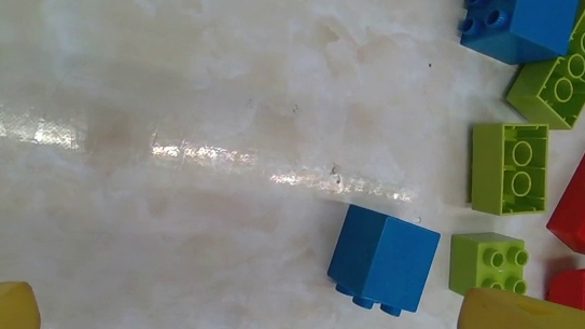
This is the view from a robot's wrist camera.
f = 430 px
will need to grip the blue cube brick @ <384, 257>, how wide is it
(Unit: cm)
Probably around 4.4 cm.
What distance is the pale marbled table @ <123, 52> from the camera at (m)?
Estimated at 0.183 m.
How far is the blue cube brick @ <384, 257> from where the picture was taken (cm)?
I'd estimate 18.9 cm.
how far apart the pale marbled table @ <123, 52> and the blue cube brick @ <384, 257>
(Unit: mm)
Around 146 mm, point to point.
